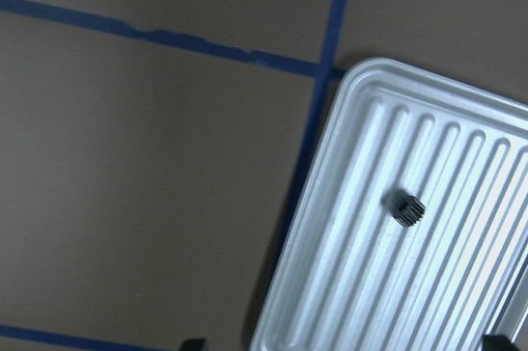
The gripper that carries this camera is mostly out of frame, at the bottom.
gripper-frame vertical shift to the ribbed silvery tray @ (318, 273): down by 3cm
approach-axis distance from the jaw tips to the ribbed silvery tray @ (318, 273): 18cm
